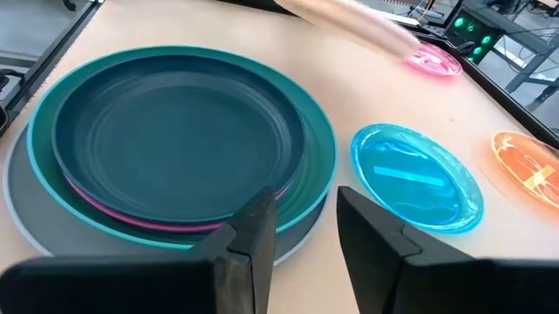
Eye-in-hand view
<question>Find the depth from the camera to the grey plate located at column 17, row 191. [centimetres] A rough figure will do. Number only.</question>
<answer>19</answer>
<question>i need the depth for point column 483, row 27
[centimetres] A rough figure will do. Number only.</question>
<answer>315</answer>
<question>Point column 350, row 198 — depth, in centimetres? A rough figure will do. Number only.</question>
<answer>9</answer>
